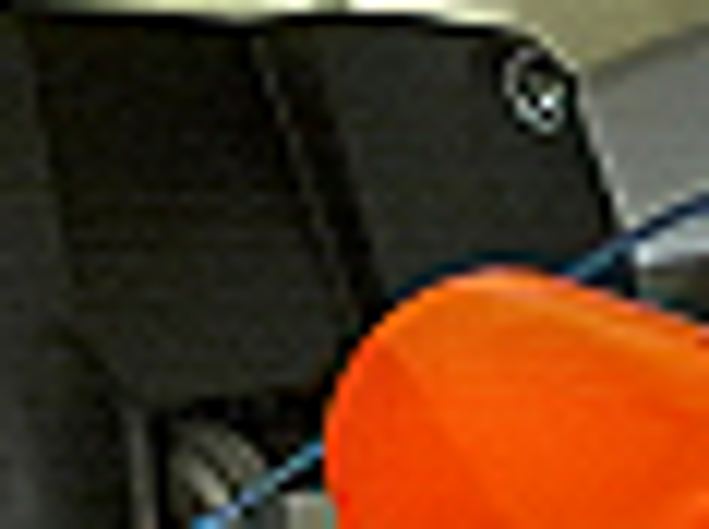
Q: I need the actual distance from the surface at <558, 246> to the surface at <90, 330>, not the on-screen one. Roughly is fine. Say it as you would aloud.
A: thirty-three centimetres
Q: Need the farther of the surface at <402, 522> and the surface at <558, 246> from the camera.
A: the surface at <558, 246>
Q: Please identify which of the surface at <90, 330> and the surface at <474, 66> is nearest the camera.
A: the surface at <90, 330>
